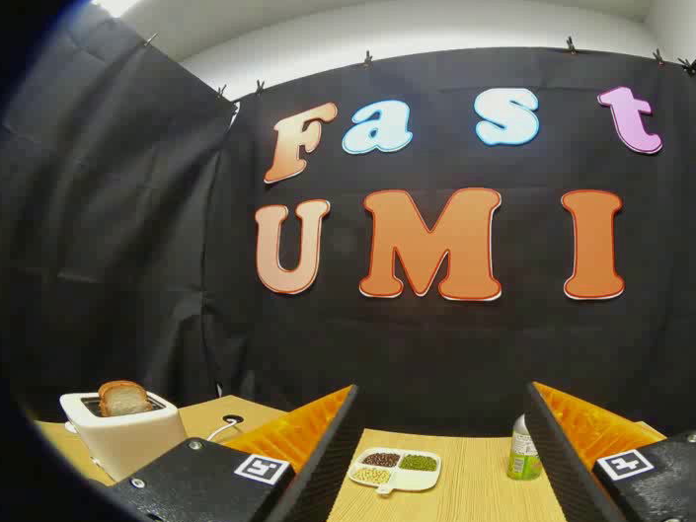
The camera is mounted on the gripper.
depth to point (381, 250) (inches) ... 33.3
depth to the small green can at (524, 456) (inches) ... 14.2
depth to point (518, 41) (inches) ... 30.3
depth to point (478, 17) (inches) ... 33.5
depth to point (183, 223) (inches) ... 45.2
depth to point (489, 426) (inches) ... 25.7
